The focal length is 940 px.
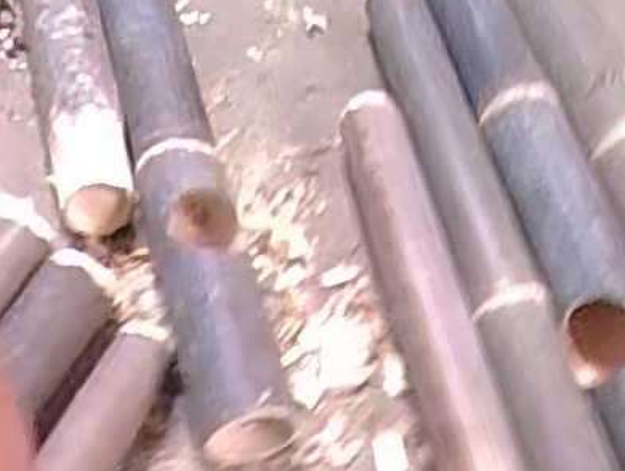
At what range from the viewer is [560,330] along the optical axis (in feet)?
2.362

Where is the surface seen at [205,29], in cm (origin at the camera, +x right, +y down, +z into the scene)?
(-11.5, -22.1, 101.6)

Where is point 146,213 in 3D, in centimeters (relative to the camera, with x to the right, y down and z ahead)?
(-14.3, -1.9, 81.1)

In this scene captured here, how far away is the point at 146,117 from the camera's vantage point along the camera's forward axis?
2.609 ft

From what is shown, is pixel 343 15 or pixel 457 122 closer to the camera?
pixel 457 122

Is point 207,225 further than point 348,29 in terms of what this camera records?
No

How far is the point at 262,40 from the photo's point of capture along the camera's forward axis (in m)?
1.000

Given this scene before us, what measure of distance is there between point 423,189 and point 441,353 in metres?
0.171

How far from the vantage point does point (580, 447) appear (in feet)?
2.217

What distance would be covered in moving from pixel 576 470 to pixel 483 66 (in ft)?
1.303

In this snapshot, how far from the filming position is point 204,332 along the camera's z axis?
0.674 m

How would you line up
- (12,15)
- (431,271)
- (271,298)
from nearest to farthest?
(431,271) < (271,298) < (12,15)

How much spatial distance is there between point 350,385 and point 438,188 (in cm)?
18.2

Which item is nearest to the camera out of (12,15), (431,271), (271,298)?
(431,271)

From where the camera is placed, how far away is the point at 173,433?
2.347ft

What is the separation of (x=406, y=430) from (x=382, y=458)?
30mm

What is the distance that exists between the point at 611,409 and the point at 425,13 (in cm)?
45.0

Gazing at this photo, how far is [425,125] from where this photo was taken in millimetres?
848

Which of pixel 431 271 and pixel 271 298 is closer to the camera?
pixel 431 271

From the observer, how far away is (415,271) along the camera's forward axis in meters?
0.695

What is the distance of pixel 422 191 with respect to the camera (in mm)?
779

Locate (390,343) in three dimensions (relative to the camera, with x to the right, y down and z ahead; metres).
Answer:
(0.064, 0.089, 0.770)
